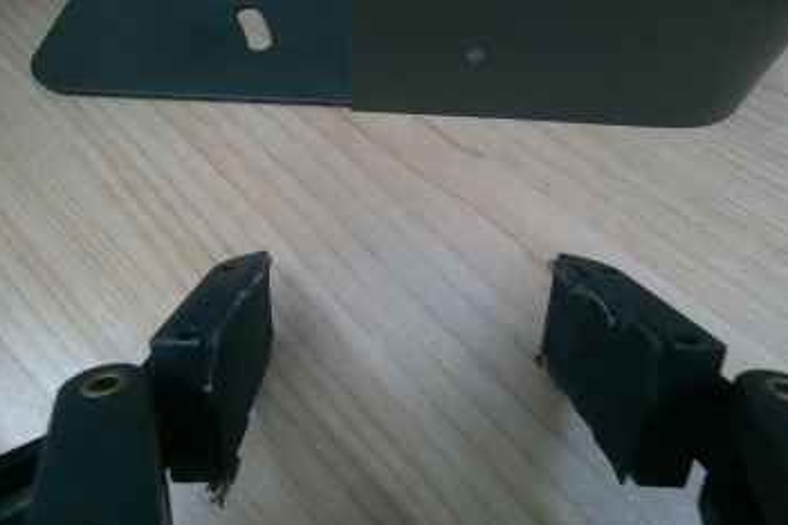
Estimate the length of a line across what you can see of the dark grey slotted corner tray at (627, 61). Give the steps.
Actual size: about 21.0 cm
Opposite edges: (32, 63), (771, 63)
Apparent size = 771 - 32 = 739 px
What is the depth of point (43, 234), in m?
0.12
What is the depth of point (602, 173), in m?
0.13
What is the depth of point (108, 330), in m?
0.11
